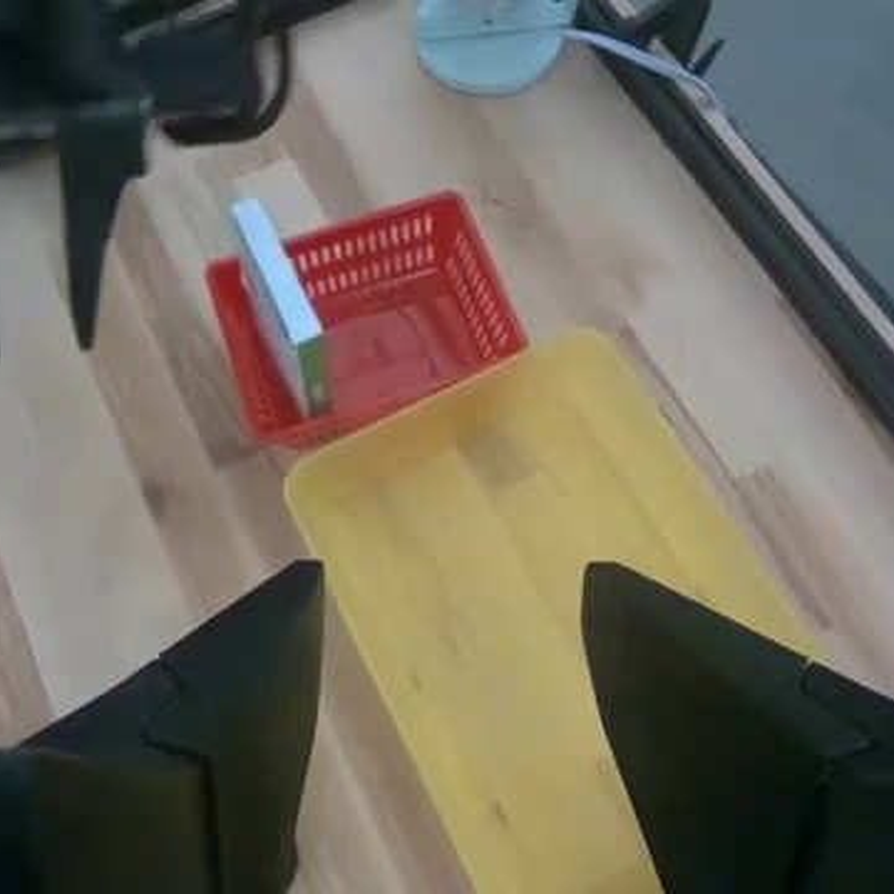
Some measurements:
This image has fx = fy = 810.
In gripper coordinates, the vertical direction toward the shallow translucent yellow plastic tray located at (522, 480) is down.
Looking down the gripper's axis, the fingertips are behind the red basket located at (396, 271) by 0.410 metres.
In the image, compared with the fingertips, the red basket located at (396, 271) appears higher.
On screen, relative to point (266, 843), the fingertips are higher.
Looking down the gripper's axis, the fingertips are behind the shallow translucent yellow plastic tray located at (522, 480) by 0.331 metres.
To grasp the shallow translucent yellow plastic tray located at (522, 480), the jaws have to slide right.
